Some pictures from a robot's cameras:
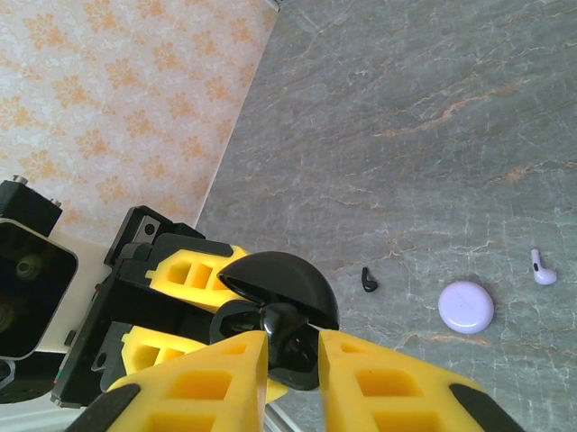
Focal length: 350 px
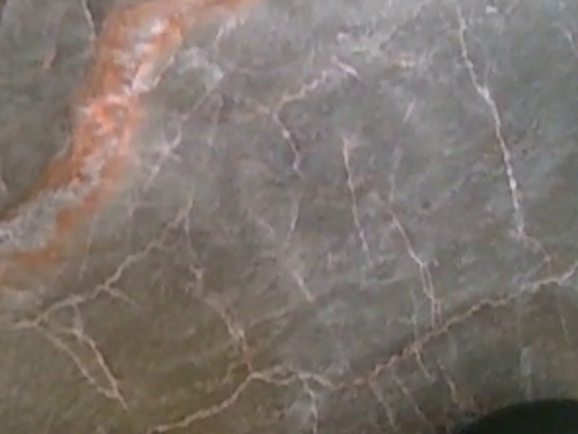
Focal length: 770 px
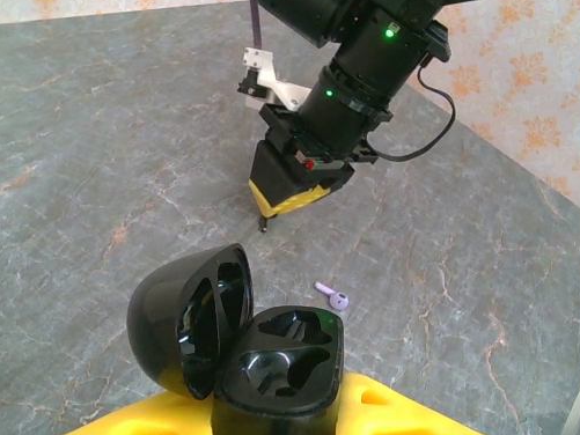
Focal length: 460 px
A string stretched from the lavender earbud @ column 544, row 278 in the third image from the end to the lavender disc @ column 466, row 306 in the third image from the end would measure 2.7 inches.
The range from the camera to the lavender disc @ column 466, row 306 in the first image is 13.0 inches.
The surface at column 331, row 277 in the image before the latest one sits 3.7 inches from the camera.
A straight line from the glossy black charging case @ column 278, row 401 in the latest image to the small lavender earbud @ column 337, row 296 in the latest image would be 13.1 inches long.
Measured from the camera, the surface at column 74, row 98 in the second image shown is 3.0 inches away.
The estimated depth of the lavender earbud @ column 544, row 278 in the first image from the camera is 12.0 inches.
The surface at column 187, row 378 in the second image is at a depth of 3.5 inches.
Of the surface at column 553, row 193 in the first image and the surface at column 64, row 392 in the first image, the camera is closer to the surface at column 64, row 392 in the first image.
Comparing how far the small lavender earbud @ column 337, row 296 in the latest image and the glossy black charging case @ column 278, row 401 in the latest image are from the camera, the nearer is the glossy black charging case.
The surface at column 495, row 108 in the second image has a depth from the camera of 3.8 inches.
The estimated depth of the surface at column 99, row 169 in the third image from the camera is 16.4 inches.
